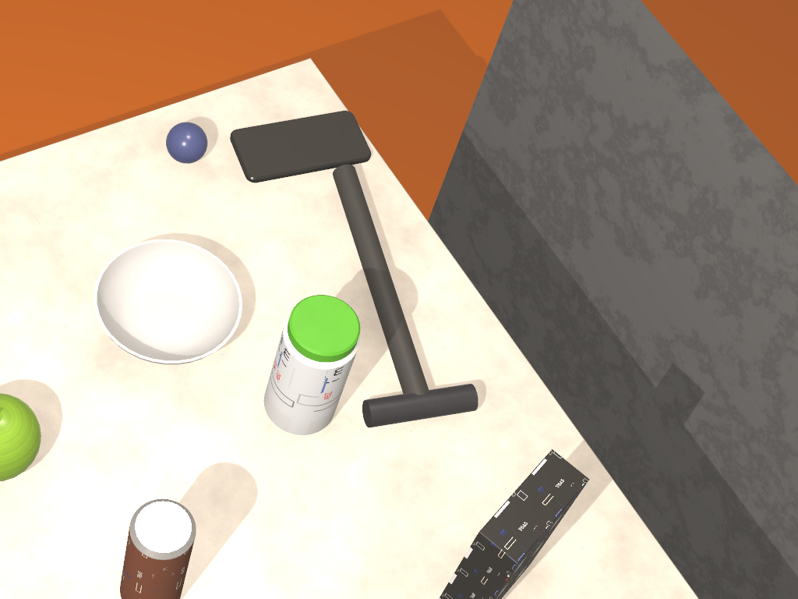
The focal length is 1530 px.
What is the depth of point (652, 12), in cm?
277.1
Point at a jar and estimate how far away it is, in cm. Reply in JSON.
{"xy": [312, 364], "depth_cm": 134.3}
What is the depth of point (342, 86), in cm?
251.7
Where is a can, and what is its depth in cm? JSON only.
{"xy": [157, 551], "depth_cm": 121.5}
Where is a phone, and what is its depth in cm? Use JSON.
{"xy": [299, 146], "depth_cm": 163.2}
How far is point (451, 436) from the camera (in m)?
1.486
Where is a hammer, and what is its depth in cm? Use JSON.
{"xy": [393, 324], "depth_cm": 151.3}
